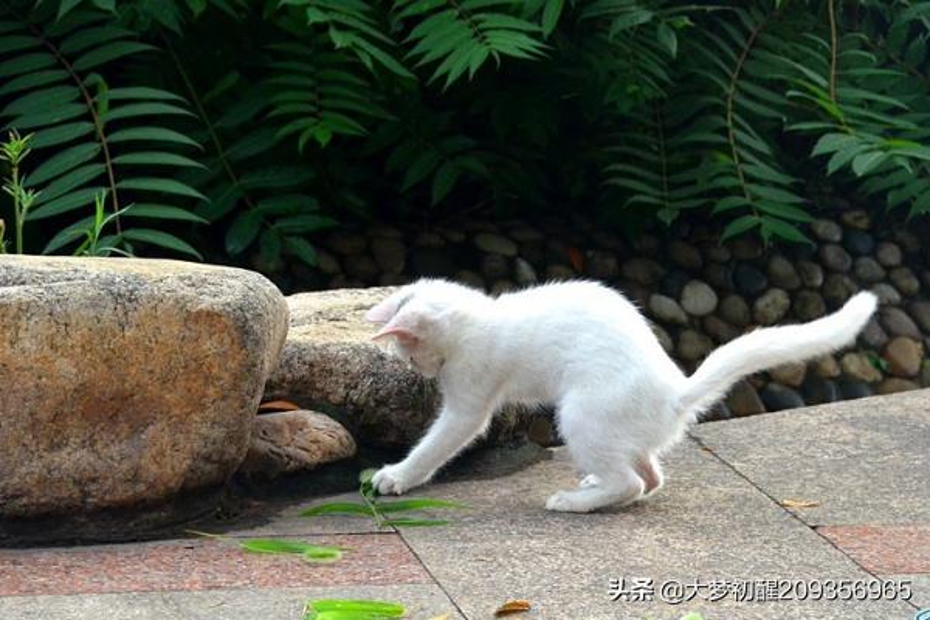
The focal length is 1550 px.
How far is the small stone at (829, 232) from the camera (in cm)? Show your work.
Edges: (811, 229), (842, 229)
Physical size: about 15.2 cm
Apparent size = 842 - 811 = 31 px
Distance from the camera = focal length * physical size / apparent size = 1550 * 15.2 / 31 = 760.0 cm
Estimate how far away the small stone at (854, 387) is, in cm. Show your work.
Edges: (839, 388), (872, 388)
Physical size: about 15.6 cm
Apparent size = 872 - 839 = 33 px
Distance from the camera = focal length * physical size / apparent size = 1550 * 15.6 / 33 = 732.7 cm
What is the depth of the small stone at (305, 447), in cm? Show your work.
Edges: (239, 469), (356, 446)
Physical size: about 39.8 cm
Apparent size = sqrt((356 - 239)^2 + (469 - 446)^2) = 119 px
Distance from the camera = focal length * physical size / apparent size = 1550 * 39.8 / 119 = 518.4 cm
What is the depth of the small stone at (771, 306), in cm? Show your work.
Edges: (753, 306), (790, 306)
Physical size: about 17.6 cm
Apparent size = 790 - 753 = 37 px
Distance from the camera = focal length * physical size / apparent size = 1550 * 17.6 / 37 = 737.3 cm
